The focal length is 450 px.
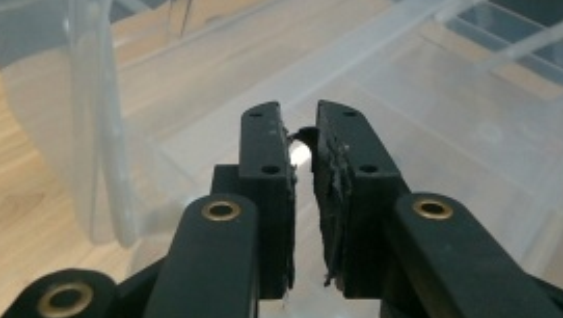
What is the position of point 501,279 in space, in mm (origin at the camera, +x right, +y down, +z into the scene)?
(27, 15, 56)

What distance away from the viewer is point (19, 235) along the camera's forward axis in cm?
33.0

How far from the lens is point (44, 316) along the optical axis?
0.175 ft

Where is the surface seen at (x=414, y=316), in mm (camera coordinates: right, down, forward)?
(21, 25, 73)

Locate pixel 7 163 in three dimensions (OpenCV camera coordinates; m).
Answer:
(-0.232, 0.003, 0.372)

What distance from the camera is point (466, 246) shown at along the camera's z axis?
0.210ft

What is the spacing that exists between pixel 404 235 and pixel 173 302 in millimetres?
36

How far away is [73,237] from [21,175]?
3.17 inches

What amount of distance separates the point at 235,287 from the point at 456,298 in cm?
2.6

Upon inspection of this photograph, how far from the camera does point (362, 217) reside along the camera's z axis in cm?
8.3

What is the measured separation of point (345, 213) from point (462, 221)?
0.021m

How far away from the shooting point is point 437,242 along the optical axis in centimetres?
6.5

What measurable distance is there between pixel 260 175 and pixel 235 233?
0.79 inches

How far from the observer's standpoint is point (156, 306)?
0.171ft

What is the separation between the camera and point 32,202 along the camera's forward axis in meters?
0.350

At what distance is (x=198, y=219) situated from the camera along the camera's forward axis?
0.070 m

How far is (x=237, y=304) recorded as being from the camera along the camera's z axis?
0.053 meters
